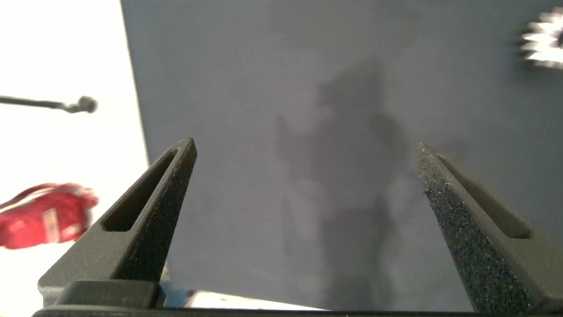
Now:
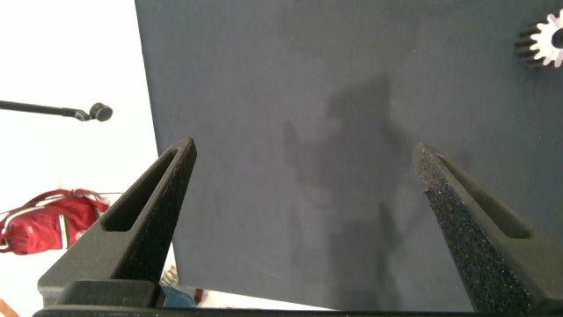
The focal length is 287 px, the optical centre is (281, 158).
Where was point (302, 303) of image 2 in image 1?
[294, 303]
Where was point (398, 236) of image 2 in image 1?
[392, 235]
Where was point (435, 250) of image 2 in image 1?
[430, 248]
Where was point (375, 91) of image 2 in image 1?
[368, 86]
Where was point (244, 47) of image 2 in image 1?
[234, 42]
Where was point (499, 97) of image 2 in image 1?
[495, 92]
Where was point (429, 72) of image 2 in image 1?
[424, 67]
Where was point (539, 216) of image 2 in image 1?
[535, 213]
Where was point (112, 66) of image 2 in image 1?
[96, 62]
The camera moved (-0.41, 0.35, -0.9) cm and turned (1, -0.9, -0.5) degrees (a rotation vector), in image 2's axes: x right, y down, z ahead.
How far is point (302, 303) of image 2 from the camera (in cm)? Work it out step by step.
In image 1: (294, 303)
Lens distortion: small
With the camera's turn undone = (294, 303) rotated by (-1, 0.9, 0.5) degrees = (297, 310)
Parallax in y = 310 - 303 = 7 px, too small to triangulate
Depth by eye ≈ 37.0 cm
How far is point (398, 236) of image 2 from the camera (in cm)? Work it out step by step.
In image 1: (392, 235)
Lens distortion: small
With the camera's turn undone = (392, 235) rotated by (-1, 0.9, 0.5) degrees = (397, 242)
Parallax in y = 242 - 236 = 6 px, too small to triangulate
Depth by eye ≈ 31.7 cm
